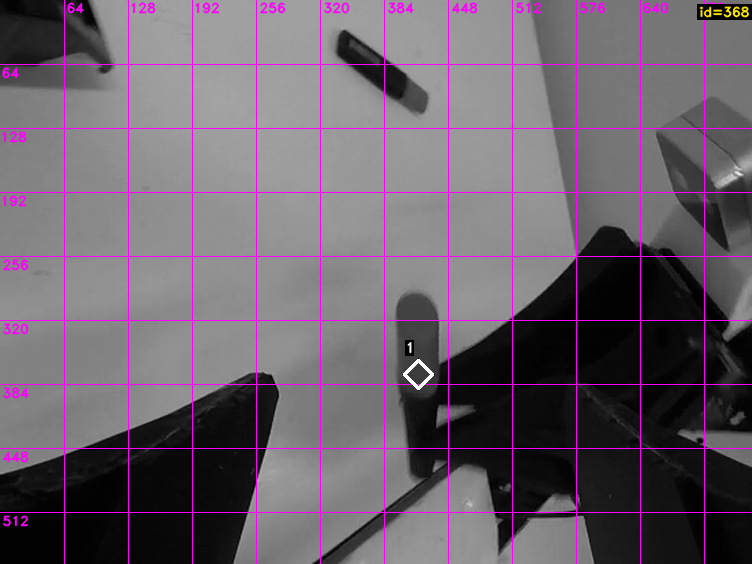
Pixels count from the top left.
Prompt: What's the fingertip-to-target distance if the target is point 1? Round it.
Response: From the end effector fingertips to point 1 it is 7cm.

